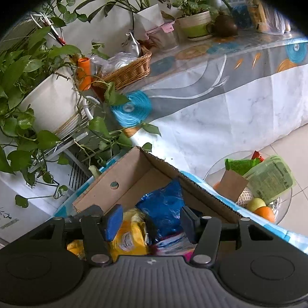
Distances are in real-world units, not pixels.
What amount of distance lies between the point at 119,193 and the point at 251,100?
0.467 m

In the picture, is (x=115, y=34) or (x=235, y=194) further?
(x=115, y=34)

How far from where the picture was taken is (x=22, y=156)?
315mm

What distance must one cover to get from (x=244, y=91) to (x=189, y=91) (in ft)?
0.578

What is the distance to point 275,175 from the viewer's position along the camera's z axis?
395mm

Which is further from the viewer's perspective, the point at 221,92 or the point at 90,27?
the point at 90,27

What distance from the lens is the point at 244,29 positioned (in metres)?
0.479

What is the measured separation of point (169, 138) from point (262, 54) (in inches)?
15.27

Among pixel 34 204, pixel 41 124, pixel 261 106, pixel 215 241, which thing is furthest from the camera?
pixel 261 106

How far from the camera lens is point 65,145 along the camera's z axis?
381 mm

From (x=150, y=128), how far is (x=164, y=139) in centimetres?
6.5

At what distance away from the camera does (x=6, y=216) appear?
1.474ft

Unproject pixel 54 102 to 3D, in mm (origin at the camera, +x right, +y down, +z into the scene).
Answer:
(-234, -125, 357)

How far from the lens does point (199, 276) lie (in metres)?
0.044

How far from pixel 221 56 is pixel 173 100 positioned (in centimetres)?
18.1

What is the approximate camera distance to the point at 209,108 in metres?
0.479

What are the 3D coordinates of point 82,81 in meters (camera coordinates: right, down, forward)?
(-0.198, -0.203, 0.432)

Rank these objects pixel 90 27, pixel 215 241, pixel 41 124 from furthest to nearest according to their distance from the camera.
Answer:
pixel 90 27
pixel 41 124
pixel 215 241

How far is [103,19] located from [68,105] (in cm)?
43.4

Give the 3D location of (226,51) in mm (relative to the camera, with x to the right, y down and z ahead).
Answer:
(197, -280, 392)

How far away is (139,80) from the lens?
0.479 meters

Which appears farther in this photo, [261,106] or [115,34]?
[115,34]

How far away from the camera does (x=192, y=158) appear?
58.6cm
